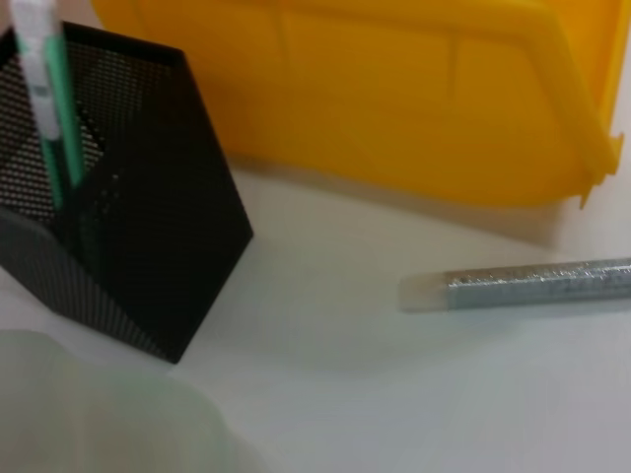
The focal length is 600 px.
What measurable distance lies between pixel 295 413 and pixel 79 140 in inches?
5.30

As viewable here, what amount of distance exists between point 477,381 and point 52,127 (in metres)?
0.187

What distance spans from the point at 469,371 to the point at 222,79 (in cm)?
15.7

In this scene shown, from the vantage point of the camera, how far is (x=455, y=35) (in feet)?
0.622

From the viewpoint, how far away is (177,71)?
192 mm

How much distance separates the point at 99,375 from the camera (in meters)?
0.199

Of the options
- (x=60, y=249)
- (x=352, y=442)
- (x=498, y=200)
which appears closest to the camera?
(x=60, y=249)

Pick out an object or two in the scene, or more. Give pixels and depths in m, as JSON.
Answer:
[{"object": "pen holder", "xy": [129, 247], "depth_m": 0.202}, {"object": "yellow bin", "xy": [394, 99], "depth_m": 0.228}, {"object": "glue stick", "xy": [523, 286], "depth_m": 0.242}]

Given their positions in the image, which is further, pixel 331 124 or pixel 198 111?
pixel 331 124

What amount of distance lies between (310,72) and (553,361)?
147 mm

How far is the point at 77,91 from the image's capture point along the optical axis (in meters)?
0.232

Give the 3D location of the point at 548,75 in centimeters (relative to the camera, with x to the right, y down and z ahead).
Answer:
(7.5, -5.2, 19.0)

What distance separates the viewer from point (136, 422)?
199 mm

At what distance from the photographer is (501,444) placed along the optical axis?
22.3 cm

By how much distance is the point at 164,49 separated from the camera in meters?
0.195

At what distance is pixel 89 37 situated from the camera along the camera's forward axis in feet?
0.692

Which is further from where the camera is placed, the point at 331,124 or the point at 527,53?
the point at 331,124

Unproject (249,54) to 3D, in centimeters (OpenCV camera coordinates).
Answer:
(-2.3, -7.2, 23.4)
